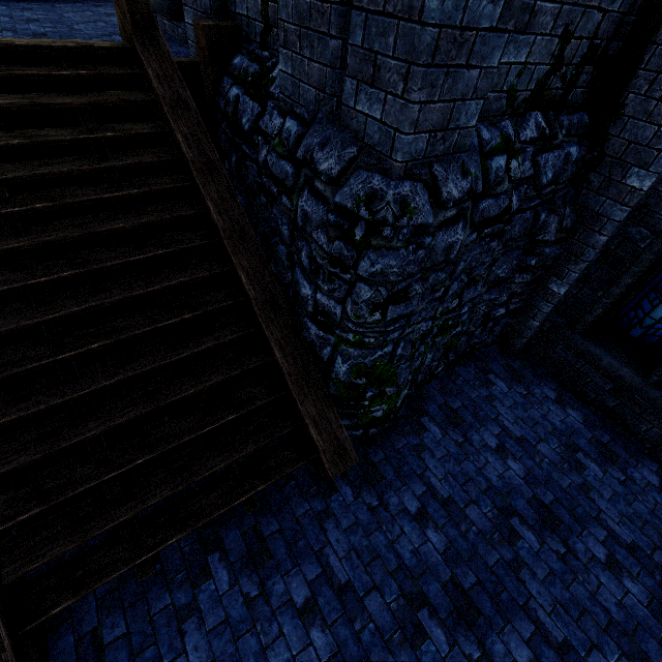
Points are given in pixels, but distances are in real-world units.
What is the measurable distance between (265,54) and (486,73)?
2700 millimetres

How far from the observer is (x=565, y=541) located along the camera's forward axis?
376cm

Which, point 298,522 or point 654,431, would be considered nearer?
point 298,522

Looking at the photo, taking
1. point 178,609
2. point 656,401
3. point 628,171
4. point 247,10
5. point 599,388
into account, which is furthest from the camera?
point 599,388

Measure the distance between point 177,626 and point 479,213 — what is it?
4668 millimetres

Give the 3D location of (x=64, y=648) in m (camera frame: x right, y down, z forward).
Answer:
(-2.26, 2.69, 2.81)

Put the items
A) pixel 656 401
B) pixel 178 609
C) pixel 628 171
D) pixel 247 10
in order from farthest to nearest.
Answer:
pixel 656 401, pixel 247 10, pixel 628 171, pixel 178 609

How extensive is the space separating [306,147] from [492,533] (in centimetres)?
453

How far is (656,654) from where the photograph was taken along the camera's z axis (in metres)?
3.17

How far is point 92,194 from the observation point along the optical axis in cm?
353

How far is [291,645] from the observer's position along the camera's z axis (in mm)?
2953

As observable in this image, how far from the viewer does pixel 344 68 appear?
268 centimetres

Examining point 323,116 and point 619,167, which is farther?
point 619,167

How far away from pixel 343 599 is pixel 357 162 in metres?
4.00

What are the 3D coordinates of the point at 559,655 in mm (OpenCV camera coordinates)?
(2129, 3027, 3090)

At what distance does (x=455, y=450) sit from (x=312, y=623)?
2503 millimetres

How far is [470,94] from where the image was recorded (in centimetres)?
238

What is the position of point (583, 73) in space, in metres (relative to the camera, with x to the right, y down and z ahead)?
(2.62, -2.66, 3.42)

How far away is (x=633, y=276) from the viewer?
4.07 m

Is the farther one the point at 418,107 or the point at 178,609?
the point at 178,609

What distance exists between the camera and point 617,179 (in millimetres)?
3734

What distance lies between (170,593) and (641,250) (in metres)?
6.34

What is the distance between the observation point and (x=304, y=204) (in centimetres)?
317
